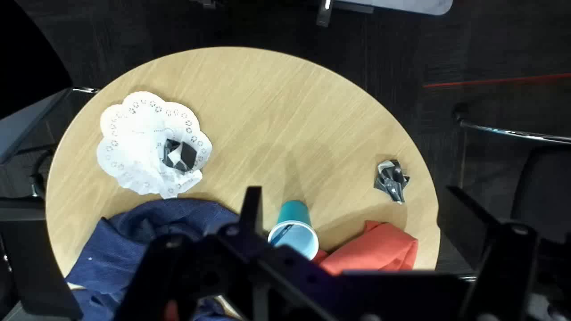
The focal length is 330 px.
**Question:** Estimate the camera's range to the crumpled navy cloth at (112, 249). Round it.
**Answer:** 69 cm.

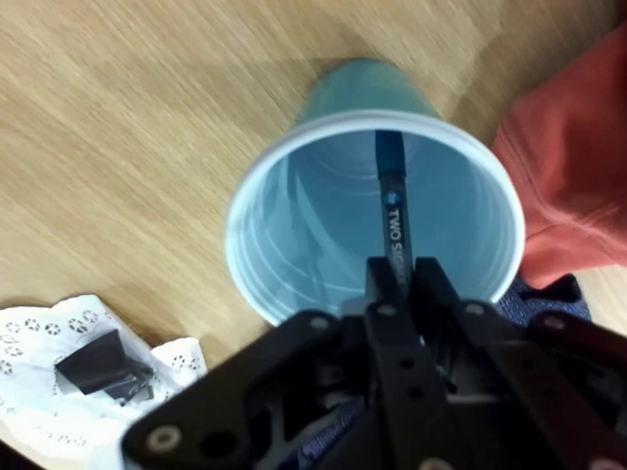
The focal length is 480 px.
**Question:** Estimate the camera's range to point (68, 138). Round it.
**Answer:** 27 cm.

